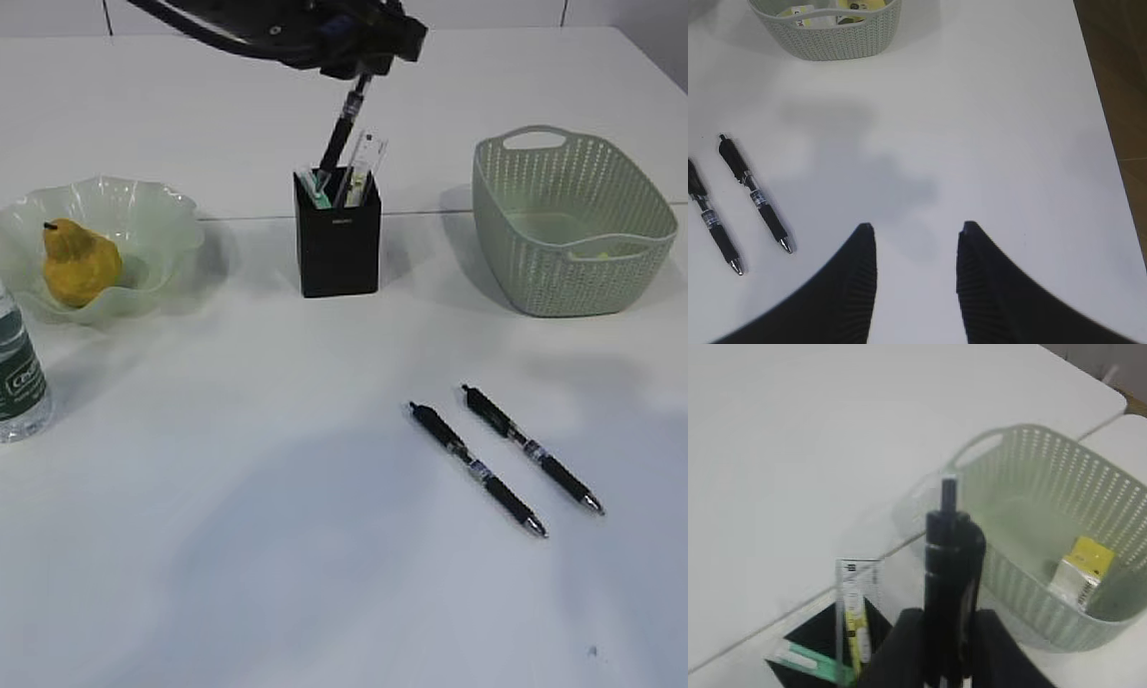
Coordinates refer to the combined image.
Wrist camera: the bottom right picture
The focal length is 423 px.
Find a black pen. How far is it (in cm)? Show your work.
Pixel: (948, 596)
Endpoints: (924, 613), (973, 615)
Apparent span = √((973 - 924)² + (615 - 613)²) = 49 px
Actual span ≈ 1.3 cm
Depth = focal length × actual span / apparent span = 423 × 1.3 / 49 = 11.2 cm
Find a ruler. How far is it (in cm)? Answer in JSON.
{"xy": [854, 612], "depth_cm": 29.6}
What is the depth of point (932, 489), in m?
0.505
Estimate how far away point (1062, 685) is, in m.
0.367
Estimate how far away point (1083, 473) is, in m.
0.438
